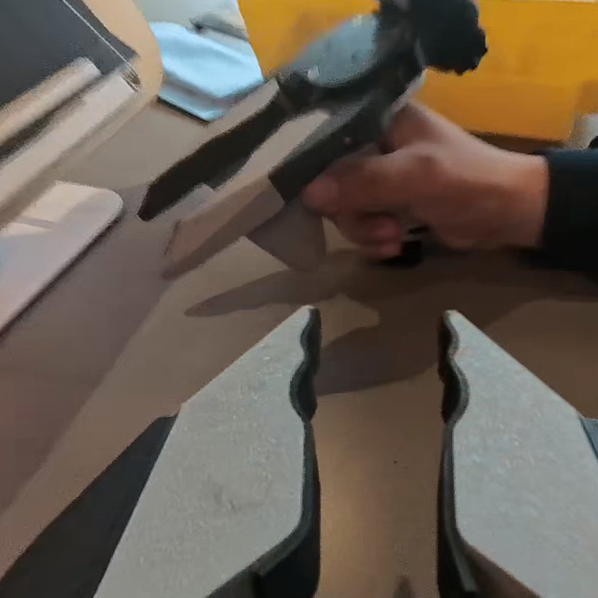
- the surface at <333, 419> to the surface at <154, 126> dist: 364 millimetres
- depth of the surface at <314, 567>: 76 millimetres
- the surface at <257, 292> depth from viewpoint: 329 millimetres
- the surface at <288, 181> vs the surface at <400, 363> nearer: the surface at <288, 181>
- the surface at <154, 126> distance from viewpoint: 513 millimetres
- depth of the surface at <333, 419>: 251 millimetres
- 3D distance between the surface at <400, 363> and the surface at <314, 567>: 201 millimetres
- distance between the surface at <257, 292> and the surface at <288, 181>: 111 millimetres
